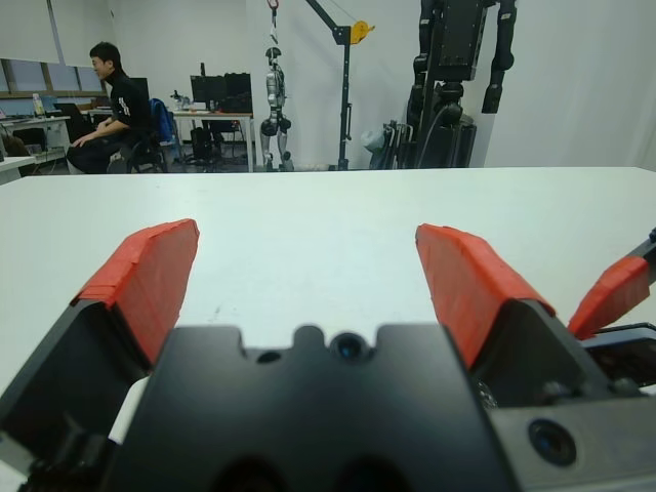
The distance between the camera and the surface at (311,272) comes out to 0.29 m.
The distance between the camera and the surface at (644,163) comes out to 2.29 m.
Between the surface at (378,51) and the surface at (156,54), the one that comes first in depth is the surface at (378,51).
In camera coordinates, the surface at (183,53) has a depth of 3.36 m.
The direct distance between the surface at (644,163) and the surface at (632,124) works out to 0.33 m.
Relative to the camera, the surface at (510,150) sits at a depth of 2.41 m.
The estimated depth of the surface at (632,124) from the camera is 2.19 m.
